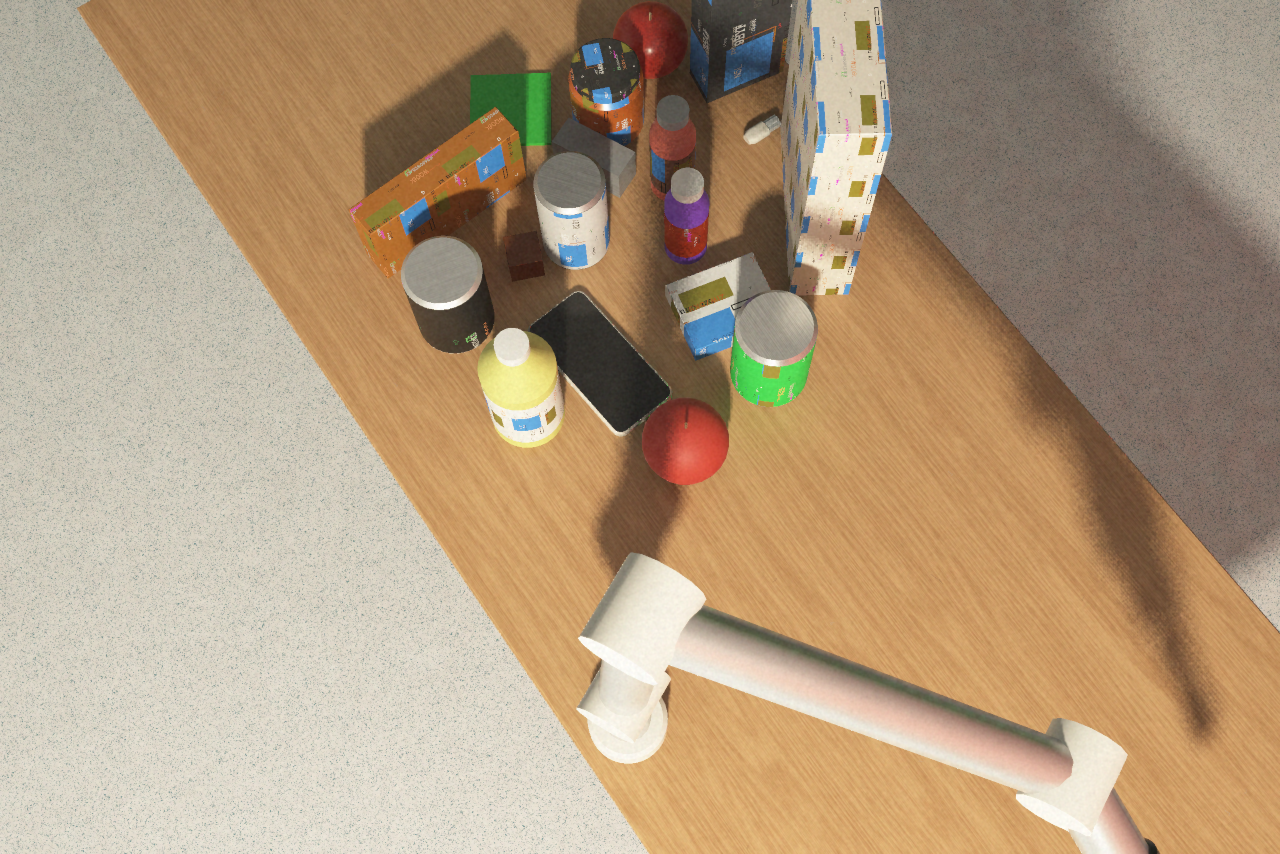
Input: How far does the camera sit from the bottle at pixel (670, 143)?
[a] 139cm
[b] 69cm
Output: [a]
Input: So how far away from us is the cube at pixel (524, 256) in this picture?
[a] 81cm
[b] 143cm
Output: [b]
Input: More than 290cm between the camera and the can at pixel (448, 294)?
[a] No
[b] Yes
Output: [a]
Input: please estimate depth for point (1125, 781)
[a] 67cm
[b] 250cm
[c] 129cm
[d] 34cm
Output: [c]
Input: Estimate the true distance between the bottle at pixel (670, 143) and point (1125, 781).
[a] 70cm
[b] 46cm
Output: [a]
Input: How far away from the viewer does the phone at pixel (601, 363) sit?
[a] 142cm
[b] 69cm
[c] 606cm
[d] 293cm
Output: [a]
